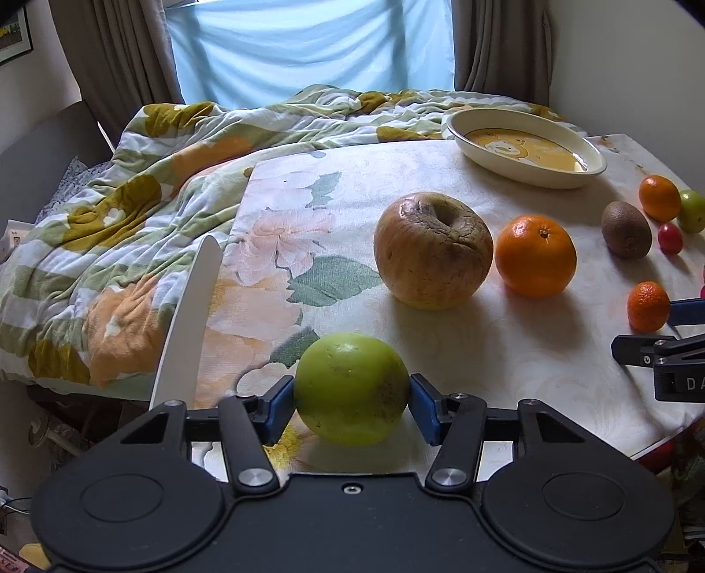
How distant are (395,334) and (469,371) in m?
0.048

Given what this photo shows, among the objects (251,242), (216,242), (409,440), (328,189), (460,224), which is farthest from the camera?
(328,189)

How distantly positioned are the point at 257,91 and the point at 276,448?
1.587 meters

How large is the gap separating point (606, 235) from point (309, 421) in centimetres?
26.4

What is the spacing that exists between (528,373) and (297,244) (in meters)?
0.189

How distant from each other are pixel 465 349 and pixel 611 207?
0.191 meters

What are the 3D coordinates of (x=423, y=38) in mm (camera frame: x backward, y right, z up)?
(-1118, 327, 1251)

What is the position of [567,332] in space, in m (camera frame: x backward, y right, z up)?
(-0.176, 0.136, -0.016)

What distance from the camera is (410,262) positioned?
0.161m

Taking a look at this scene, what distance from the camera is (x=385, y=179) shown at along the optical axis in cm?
30.8

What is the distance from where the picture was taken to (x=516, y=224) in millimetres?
186

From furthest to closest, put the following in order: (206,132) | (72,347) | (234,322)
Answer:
(206,132) > (72,347) > (234,322)

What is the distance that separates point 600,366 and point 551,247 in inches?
3.15

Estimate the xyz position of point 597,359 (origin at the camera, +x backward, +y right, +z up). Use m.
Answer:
(-0.160, 0.151, -0.032)

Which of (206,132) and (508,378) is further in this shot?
(206,132)

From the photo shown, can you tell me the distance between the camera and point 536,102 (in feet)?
3.732

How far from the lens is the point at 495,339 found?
0.594ft

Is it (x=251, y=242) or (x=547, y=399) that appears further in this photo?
(x=251, y=242)

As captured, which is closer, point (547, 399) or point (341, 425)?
point (341, 425)

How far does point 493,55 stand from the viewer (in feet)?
3.374

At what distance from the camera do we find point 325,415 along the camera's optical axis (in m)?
0.122

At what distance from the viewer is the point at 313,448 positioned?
15.1 centimetres

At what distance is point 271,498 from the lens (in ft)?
0.181
